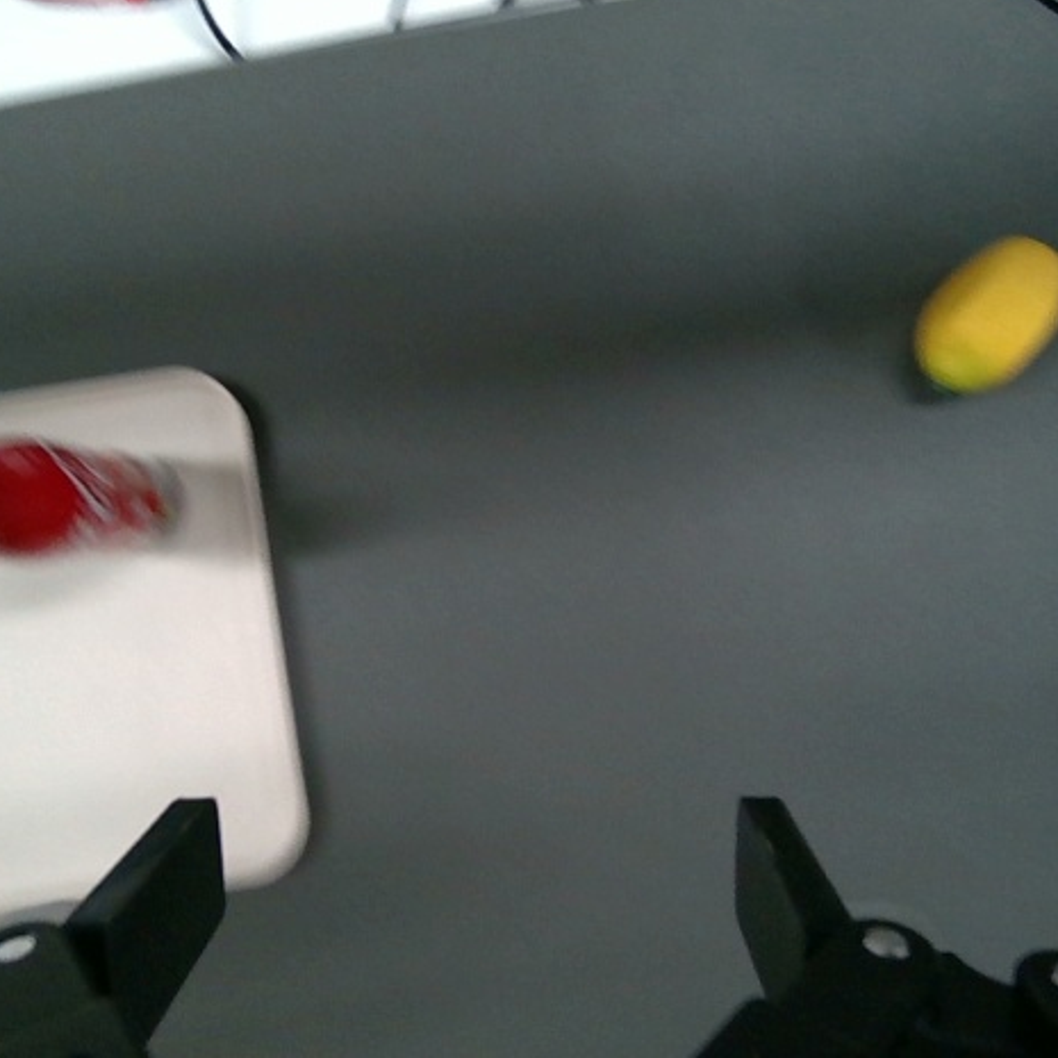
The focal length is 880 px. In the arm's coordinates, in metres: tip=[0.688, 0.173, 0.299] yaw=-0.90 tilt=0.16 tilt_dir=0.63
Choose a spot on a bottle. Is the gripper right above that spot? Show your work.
Bottle: pixel (17, 494)
Going straight down, the gripper lands at: (507, 635)
Offset right in the image ≈ -0.181 m
Offset up in the image ≈ 0.070 m
Image right, in the arm's axes = (cos(yaw), sin(yaw)) = (cos(-0.90), sin(-0.90)) = (0.622, -0.783)
Image up, in the arm's axes = (-sin(yaw), cos(yaw)) = (0.783, 0.622)
Move = offset right × image right + offset up × image up = -0.181 × (0.622, -0.783) + 0.070 × (0.783, 0.622) = (-0.058, 0.185) m
New position = tip + move = (0.688, 0.173) + (-0.058, 0.185) = (0.630, 0.358) m
Distance to move = √((-0.058)² + 0.185²) = 0.194 m
Lined up (within 0.02 m)? 0.194 ≥ 0.02, so no
